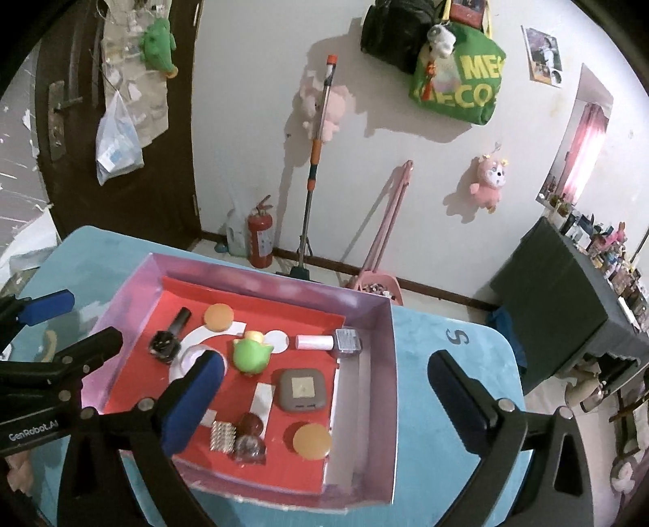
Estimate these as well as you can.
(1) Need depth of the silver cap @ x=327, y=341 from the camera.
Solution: 27.9 cm.
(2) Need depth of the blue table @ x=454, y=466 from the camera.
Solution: 20.0 cm.
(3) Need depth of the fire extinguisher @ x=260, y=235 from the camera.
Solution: 119.4 cm.
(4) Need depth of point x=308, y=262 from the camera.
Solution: 140.7 cm.
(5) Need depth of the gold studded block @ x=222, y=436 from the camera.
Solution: 18.5 cm.
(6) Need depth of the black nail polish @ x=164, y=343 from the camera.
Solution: 23.7 cm.
